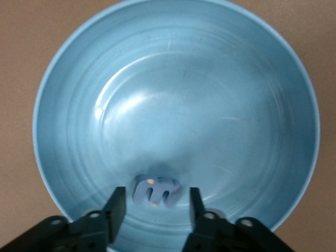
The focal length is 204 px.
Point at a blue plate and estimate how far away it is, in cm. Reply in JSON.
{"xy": [236, 104], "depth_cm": 15.3}
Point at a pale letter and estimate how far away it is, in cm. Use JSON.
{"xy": [155, 191], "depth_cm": 16.7}
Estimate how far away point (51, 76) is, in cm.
13.4
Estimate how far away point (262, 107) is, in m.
0.151
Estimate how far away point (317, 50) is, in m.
0.148
